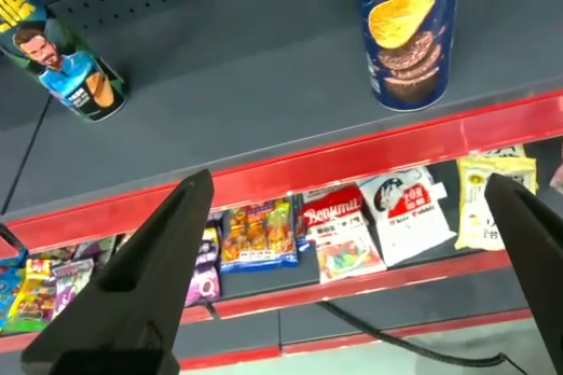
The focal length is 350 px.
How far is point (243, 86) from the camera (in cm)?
35.9
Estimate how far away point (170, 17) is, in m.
0.463
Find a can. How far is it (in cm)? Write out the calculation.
Position in the image: (31, 37)
Edge pixels: (30, 75), (72, 31)
Size in the image = √((72 − 30)² + (75 − 31)²) = 61 px
Real size ≈ 5.8 cm
Depth = focal length × real size / size in the image = 350 × 5.8 / 61 = 33.3 cm
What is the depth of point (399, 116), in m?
0.290
